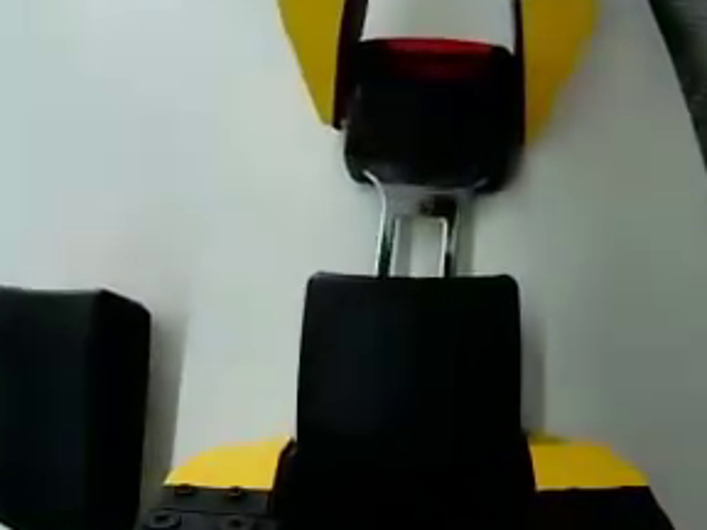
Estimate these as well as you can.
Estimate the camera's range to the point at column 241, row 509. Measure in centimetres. It's roughly 8.1 cm from the lens.
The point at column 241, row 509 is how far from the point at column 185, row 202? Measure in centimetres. Straight line: 10.8 cm.
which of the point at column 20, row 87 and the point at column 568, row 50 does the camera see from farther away Probably the point at column 20, row 87.
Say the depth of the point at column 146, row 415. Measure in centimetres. Roughly 13.9 cm.
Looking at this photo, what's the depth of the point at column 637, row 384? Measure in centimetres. I'd estimate 12.4 cm.
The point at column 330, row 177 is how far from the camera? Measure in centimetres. Roughly 15.9 cm from the viewpoint.
